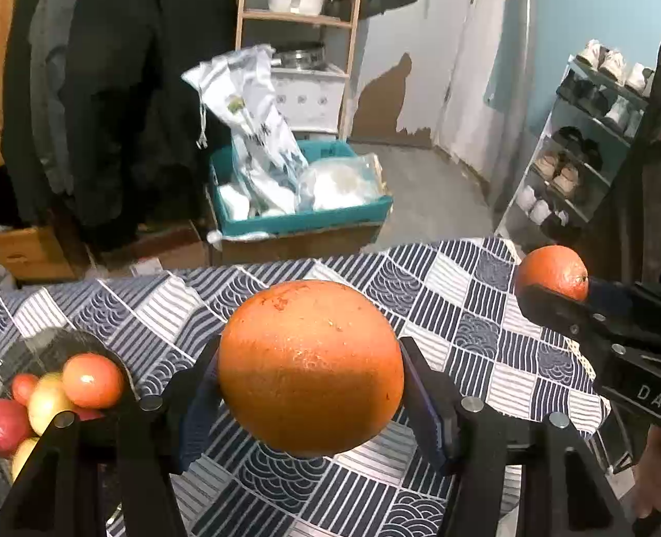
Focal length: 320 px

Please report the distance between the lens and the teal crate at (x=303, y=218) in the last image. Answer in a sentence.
The distance from the camera to the teal crate at (x=303, y=218) in the last image is 57.7 cm.
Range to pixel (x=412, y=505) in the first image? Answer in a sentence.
Judging by eye, pixel (x=412, y=505) in the first image is 24.3 cm from the camera.
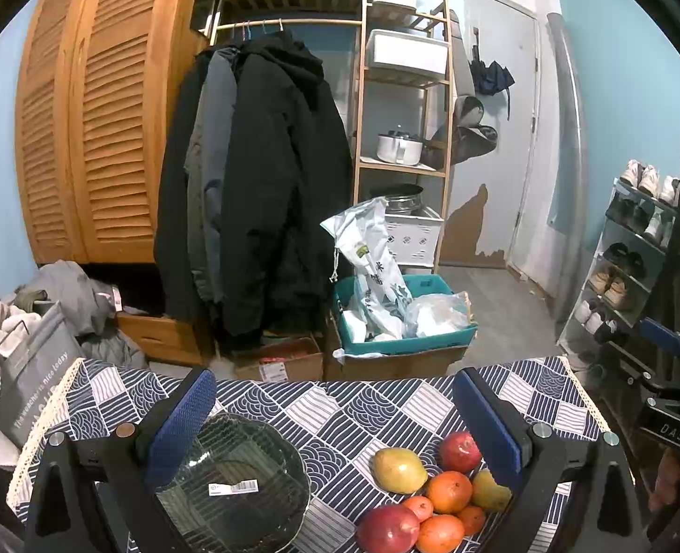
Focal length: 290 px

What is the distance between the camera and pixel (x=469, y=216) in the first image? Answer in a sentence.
Judging by eye, pixel (x=469, y=216) in the first image is 140.1 cm from the camera.
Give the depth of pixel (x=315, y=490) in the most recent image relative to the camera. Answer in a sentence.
The distance between the lens and pixel (x=315, y=490) in the most recent image is 30.3 cm.
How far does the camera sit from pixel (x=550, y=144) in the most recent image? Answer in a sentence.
The z-distance from the camera to pixel (x=550, y=144) in the most recent image is 133.4 cm.
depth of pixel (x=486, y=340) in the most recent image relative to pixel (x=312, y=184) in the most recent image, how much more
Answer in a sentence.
The distance from the camera to pixel (x=486, y=340) in the most recent image exceeds that to pixel (x=312, y=184) in the most recent image by 56.0 cm.
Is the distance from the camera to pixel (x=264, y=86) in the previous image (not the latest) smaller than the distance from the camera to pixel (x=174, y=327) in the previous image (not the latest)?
No.
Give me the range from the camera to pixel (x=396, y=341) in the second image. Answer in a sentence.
The range from the camera to pixel (x=396, y=341) in the second image is 63.6 cm.
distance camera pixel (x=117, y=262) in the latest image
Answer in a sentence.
The camera is separated from pixel (x=117, y=262) in the latest image by 69.8 cm.
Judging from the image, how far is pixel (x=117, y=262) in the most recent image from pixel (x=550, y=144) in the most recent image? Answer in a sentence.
A string stretched from pixel (x=117, y=262) in the most recent image to pixel (x=550, y=144) in the most recent image would measure 229.3 cm.
